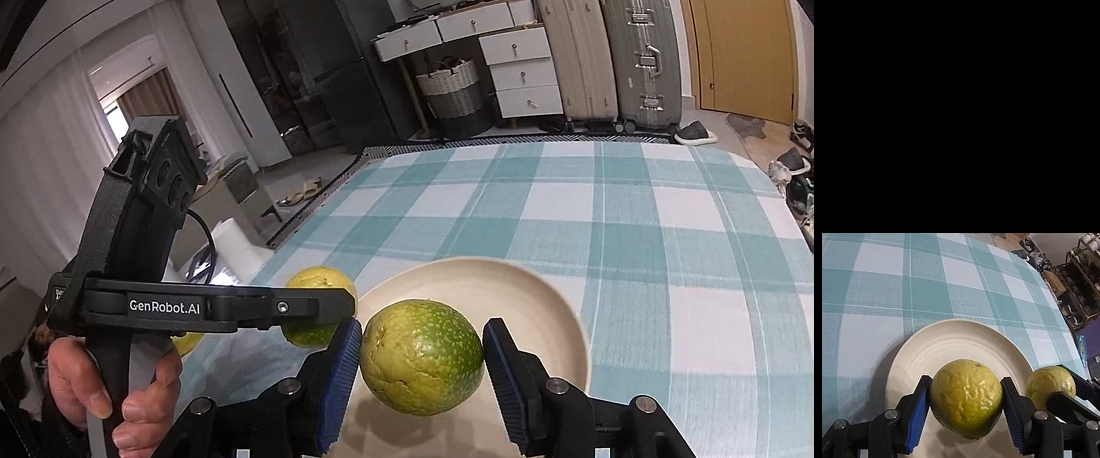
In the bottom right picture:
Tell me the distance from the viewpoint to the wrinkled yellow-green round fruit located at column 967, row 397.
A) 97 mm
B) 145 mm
A
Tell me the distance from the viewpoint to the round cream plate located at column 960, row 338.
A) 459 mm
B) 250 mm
B
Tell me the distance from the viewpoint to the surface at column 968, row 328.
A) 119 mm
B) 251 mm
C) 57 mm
B
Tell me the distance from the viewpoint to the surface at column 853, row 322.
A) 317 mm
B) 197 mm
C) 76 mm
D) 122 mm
B
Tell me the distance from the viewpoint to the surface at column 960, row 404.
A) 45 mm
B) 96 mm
B
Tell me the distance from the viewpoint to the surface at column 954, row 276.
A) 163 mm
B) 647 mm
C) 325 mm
C
